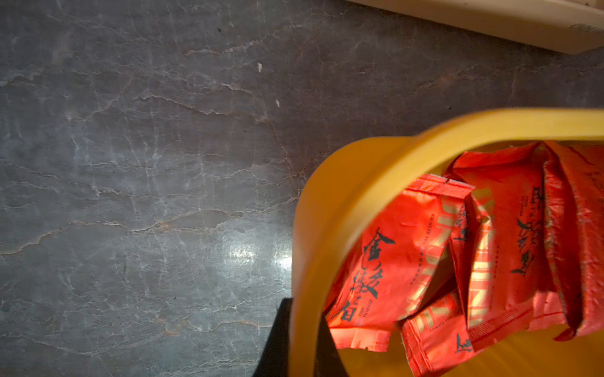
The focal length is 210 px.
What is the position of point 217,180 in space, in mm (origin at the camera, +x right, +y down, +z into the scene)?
(-72, -5, 184)

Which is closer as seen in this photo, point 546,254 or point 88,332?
point 546,254

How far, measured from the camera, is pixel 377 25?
0.570 feet

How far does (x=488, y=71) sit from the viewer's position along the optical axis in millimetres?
183

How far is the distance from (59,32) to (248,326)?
0.902 feet

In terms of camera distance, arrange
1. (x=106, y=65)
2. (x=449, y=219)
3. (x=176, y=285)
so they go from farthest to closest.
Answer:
(x=176, y=285) → (x=106, y=65) → (x=449, y=219)

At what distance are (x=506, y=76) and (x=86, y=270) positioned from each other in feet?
1.330

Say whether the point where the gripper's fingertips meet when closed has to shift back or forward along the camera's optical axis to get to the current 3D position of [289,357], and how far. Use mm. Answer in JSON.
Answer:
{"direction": "back", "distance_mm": 31}

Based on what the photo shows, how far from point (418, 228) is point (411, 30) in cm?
16.1

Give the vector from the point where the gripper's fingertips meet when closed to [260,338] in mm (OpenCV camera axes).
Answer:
(-40, 91, 114)

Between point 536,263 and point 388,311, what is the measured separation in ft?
0.295

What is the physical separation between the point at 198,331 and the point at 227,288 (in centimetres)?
5.2

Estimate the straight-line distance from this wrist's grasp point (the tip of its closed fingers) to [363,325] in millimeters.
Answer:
41

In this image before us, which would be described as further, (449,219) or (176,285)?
(176,285)

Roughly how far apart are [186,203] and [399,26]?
229 mm

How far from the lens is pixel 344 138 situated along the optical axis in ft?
0.604

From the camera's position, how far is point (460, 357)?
0.124m

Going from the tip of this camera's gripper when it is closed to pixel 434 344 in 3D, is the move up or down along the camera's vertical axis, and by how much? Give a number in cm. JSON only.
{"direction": "down", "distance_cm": 3.5}

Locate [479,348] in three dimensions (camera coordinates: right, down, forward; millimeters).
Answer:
(105, 89, 123)

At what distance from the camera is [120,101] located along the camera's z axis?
0.557ft

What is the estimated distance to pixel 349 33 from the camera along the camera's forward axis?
173 millimetres

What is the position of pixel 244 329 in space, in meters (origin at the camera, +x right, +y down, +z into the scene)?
(-0.054, 0.132, 0.207)

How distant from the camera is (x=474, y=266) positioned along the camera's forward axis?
11.2 centimetres

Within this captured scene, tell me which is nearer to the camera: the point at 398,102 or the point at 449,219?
the point at 449,219

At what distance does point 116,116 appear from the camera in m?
0.171

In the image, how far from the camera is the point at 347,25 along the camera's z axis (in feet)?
0.566

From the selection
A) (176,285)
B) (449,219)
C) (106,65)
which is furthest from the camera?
(176,285)
